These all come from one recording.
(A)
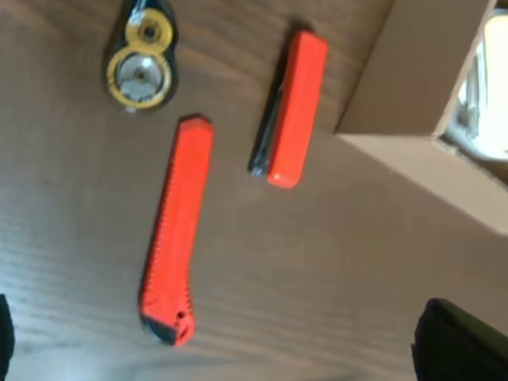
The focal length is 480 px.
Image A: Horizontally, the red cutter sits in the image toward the left.
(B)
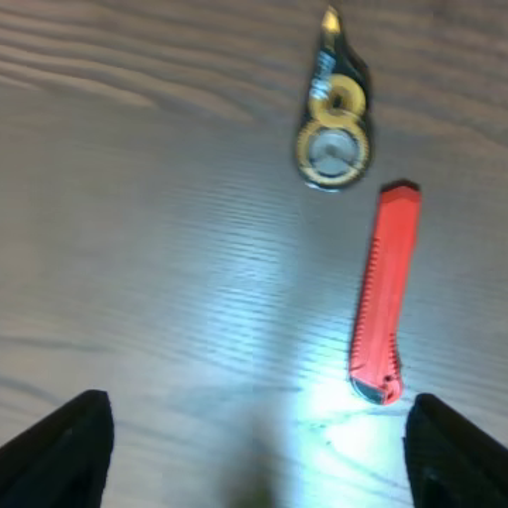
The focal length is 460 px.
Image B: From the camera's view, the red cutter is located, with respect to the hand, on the right.
